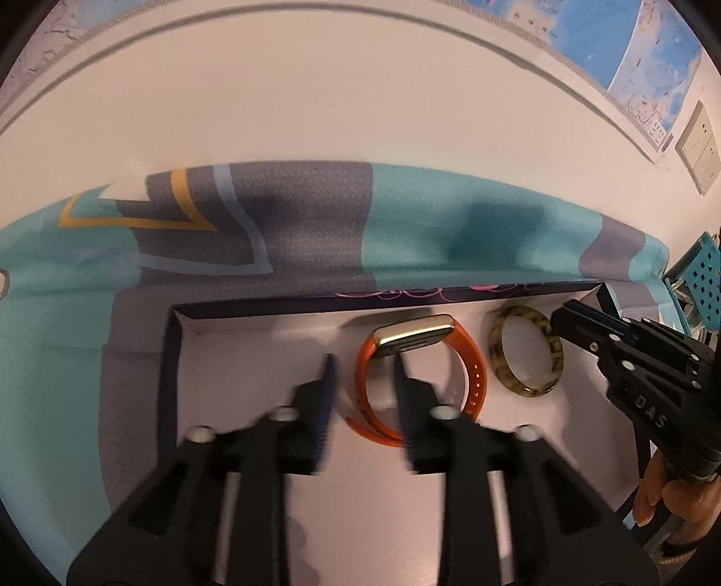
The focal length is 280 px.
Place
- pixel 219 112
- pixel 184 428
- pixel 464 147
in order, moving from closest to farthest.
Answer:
pixel 184 428 < pixel 219 112 < pixel 464 147

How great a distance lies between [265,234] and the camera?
6.76 inches

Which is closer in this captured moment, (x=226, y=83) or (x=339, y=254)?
(x=226, y=83)

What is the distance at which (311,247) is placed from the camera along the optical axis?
0.185 m

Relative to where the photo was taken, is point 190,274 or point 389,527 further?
point 190,274

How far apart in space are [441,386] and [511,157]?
16.3cm

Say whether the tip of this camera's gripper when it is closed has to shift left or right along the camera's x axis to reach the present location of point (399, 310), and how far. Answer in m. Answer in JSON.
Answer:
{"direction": "right", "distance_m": 0.018}

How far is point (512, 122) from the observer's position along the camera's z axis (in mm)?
138

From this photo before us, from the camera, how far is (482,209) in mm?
179

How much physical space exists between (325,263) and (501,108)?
0.521ft

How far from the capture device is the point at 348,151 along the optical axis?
15.2 centimetres

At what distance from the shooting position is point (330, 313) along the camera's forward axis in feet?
0.425

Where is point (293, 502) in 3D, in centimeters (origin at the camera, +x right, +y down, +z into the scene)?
(-3.1, 9.6, 9.5)

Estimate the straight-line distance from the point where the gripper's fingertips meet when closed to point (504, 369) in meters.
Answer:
0.083

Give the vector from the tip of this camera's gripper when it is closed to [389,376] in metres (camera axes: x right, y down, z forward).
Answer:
(0.013, 0.008, 0.004)

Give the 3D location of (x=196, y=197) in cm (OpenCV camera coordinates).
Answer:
(-9.8, -5.5, 13.5)

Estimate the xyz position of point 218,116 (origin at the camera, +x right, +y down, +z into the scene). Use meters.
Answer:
(-0.080, -0.096, 0.116)

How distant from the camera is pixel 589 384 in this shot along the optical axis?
150 mm

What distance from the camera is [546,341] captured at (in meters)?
0.162

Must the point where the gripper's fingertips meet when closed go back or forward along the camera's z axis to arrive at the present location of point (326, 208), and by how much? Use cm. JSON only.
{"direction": "forward", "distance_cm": 2.9}

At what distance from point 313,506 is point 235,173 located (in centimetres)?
17.7

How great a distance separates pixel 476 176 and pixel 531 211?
0.058 metres

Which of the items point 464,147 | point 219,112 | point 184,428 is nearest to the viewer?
point 184,428

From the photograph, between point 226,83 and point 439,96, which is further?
point 439,96

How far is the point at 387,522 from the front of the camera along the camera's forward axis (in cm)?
9.6

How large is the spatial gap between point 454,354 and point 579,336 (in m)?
0.078

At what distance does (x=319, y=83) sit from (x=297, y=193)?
0.065 m
